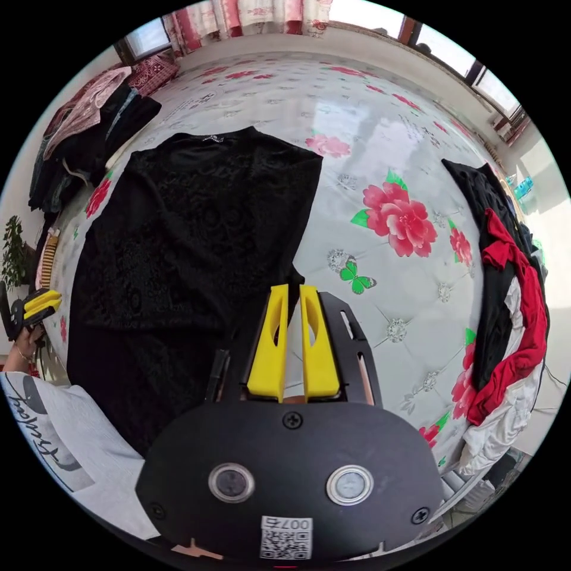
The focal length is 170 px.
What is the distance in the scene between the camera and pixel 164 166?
0.32 meters

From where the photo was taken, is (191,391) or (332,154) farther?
(332,154)

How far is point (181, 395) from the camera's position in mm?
247

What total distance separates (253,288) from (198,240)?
148mm

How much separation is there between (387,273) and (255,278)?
0.24 metres

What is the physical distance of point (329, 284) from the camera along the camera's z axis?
27.4cm

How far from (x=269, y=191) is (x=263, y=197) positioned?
19mm

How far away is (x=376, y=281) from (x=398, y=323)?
9.2 centimetres

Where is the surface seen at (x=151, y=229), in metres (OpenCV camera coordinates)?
(-0.293, -0.135, 0.288)

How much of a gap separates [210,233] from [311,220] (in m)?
0.19

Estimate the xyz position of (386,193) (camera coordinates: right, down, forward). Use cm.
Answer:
(23.7, -22.1, 29.9)

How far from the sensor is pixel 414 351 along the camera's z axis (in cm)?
25.6

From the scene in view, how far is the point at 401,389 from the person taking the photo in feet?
0.81

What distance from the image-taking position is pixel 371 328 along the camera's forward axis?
26.4 cm

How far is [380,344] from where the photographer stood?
26.0 centimetres

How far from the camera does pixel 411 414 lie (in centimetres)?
23.7

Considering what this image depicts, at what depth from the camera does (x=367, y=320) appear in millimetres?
266

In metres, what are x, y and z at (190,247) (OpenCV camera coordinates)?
(-0.177, -0.081, 0.285)

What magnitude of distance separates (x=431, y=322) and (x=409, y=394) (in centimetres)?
15.8
